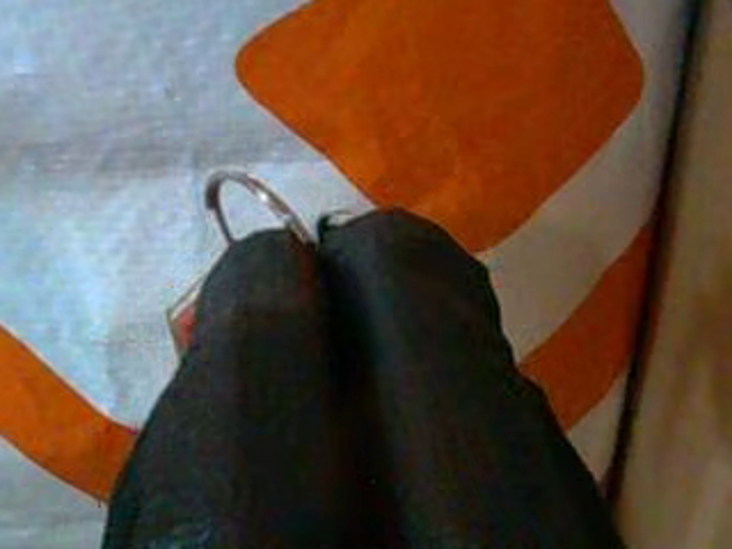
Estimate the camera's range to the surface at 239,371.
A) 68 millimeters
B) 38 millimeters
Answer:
A
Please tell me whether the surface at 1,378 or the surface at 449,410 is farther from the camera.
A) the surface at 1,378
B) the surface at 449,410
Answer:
A
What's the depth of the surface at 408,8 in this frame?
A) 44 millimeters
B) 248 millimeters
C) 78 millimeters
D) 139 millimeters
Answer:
D
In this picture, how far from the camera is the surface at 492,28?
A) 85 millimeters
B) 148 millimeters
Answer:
B
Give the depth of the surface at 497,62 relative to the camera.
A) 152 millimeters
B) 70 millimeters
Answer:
A
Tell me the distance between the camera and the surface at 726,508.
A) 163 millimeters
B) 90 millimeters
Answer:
A
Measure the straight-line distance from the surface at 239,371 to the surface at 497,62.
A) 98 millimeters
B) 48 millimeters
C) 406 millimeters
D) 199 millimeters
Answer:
A
